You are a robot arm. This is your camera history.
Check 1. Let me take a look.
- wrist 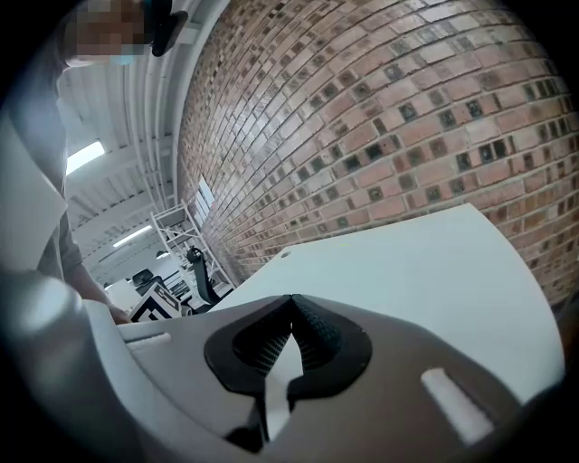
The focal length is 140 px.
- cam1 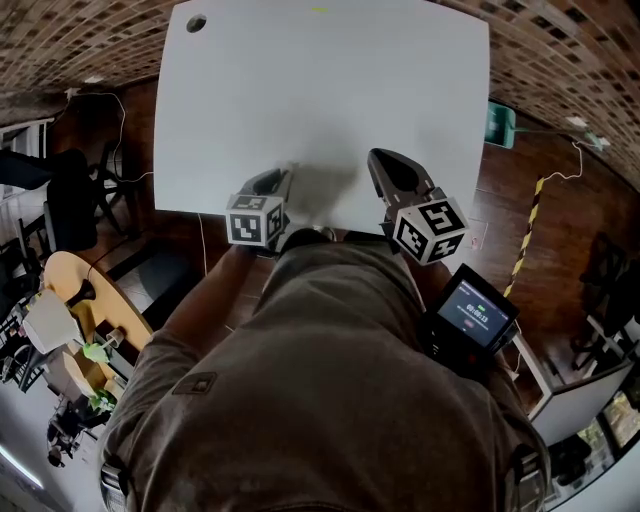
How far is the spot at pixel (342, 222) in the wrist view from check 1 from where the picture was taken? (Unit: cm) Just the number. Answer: 51.5
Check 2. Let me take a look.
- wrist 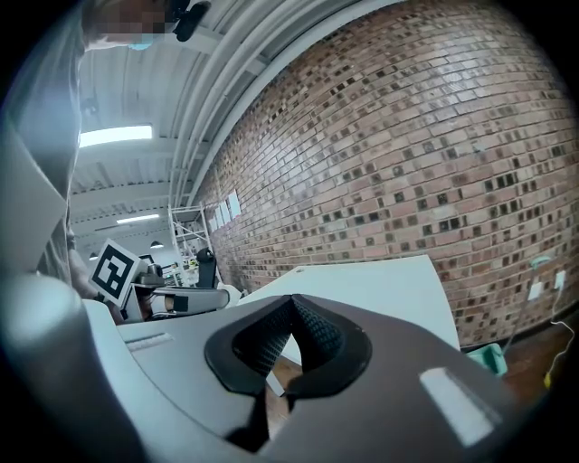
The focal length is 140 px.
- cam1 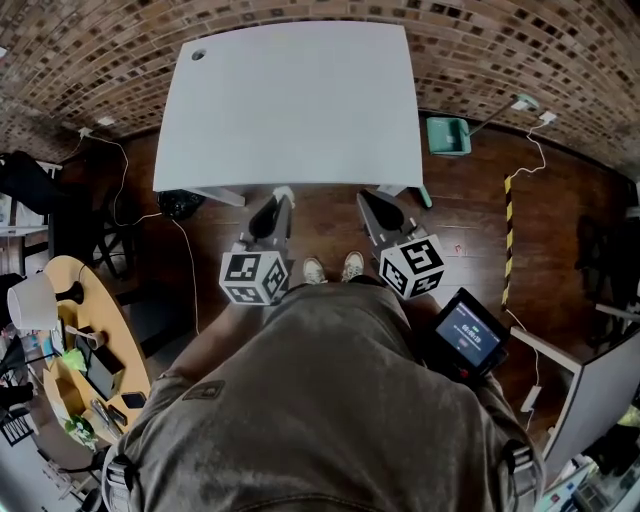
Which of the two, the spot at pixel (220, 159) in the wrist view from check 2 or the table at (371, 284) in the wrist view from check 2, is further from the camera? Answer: spot at pixel (220, 159) in the wrist view from check 2
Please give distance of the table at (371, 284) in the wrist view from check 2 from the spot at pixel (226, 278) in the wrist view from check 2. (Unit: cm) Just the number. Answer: 236.0
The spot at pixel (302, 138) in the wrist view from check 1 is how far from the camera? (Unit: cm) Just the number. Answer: 45.4
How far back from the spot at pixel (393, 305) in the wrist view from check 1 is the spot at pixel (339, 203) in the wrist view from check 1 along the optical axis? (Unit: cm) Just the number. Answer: 31.7
